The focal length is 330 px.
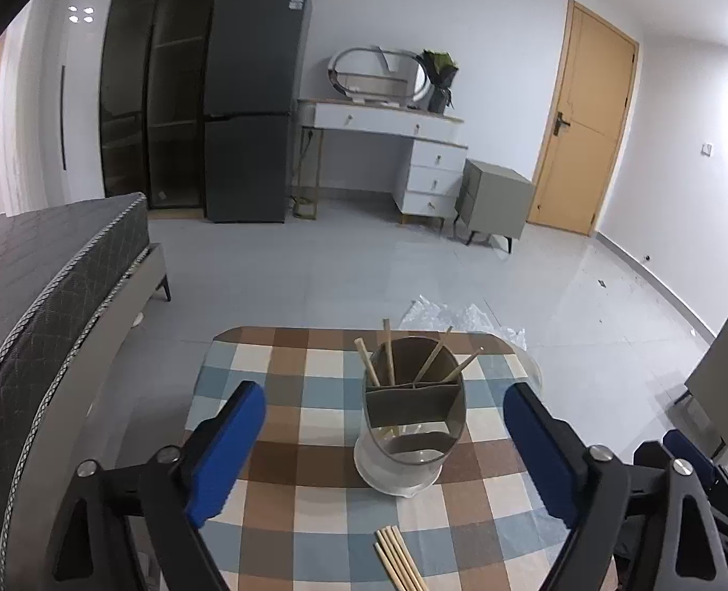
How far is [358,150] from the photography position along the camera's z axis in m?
2.16

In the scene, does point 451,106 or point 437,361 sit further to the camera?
point 451,106

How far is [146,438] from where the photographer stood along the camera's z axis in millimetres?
677

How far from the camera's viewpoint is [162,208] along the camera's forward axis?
5.798ft

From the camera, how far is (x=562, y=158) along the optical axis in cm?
224.3

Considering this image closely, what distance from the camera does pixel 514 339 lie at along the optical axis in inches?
46.32

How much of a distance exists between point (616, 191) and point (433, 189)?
209.4 centimetres

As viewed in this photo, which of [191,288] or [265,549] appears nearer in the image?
[265,549]

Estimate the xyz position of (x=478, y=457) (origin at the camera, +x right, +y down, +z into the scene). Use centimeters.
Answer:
(16.5, 23.6, 41.3)

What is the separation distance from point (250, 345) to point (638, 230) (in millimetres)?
3158

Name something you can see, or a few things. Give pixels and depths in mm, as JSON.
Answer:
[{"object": "checked tablecloth", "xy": [299, 491], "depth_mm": 352}]

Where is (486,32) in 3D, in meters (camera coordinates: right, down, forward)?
(0.834, -1.886, 1.637)

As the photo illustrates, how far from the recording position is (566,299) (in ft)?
5.09

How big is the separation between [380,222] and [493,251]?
0.73 metres

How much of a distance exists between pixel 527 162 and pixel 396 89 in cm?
120.9

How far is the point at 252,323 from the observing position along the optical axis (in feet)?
3.70

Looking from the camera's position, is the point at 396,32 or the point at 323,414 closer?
the point at 323,414

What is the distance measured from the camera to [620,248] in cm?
234.4
